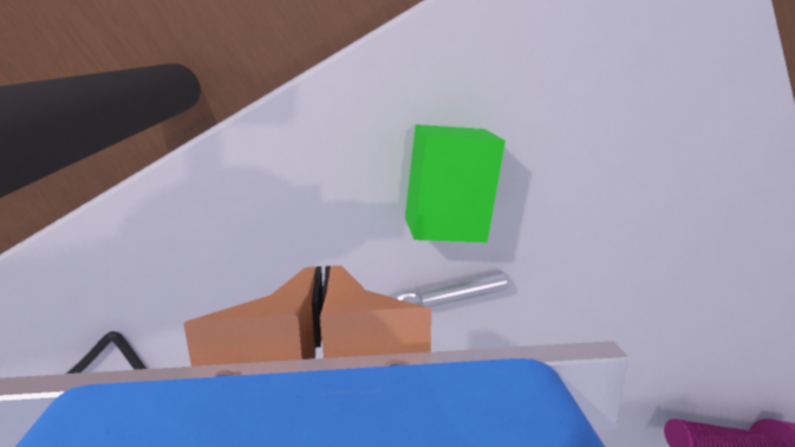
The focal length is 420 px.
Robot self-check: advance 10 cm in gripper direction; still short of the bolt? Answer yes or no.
no
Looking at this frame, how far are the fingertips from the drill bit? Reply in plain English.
The gap between the jaw tips and the drill bit is about 12.0 cm.
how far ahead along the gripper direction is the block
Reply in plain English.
In the gripper's forward direction, the gap from the tips to the block measures 6.5 cm.
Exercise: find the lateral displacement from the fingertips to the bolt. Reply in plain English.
Taken left-right from the claw, the bolt is located 25.2 cm to the right.
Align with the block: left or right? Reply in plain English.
The side of the gripper that the block is on is the right.
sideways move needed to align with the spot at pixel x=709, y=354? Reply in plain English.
The horizontal offset in the image from the tool tip to the spot at pixel x=709, y=354 is 24.1 cm to the right.
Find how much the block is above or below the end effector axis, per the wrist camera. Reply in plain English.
According to the wrist camera, the block sits relative to the claw's center line at 1.2 cm up.
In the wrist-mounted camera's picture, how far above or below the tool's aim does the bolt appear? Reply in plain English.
Viewed through the wrist-mounted camera, the bolt is displaced vertically from the gripper's boresight by 16.8 cm down.
